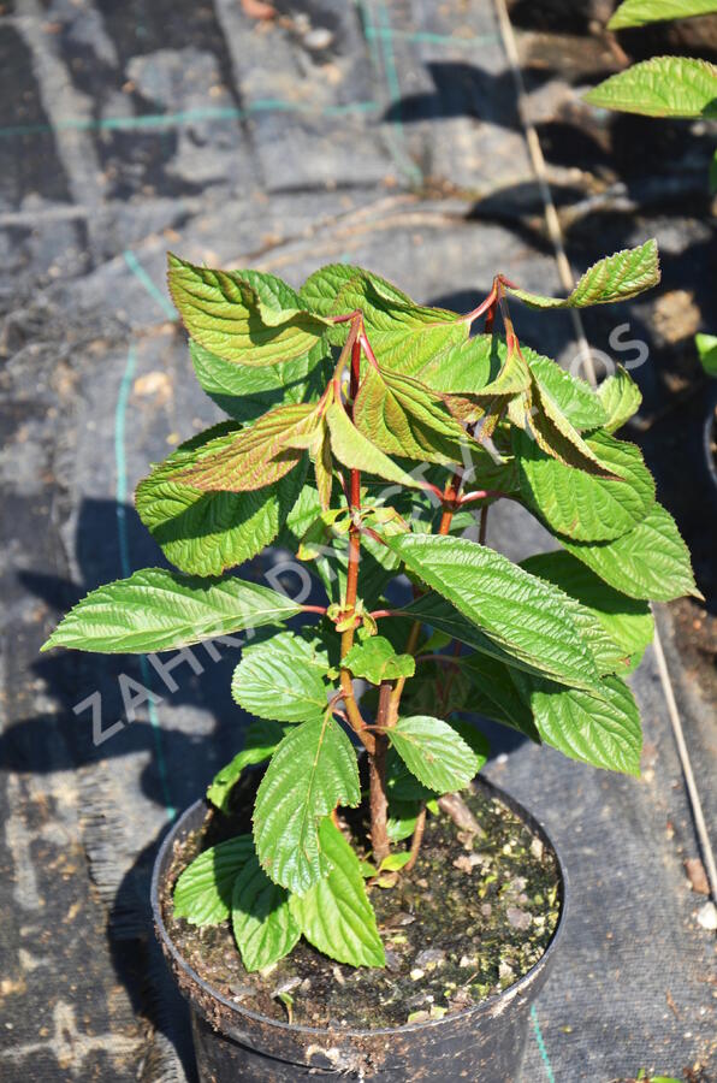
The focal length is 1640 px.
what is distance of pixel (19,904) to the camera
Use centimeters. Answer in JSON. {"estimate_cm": 89.1}
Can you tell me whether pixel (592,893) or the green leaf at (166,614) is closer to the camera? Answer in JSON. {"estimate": "green leaf at (166,614)"}
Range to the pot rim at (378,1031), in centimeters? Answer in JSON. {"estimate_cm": 66.2}
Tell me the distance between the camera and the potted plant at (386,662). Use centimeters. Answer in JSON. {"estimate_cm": 64.8}
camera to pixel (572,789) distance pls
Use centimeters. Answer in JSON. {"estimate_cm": 95.1}
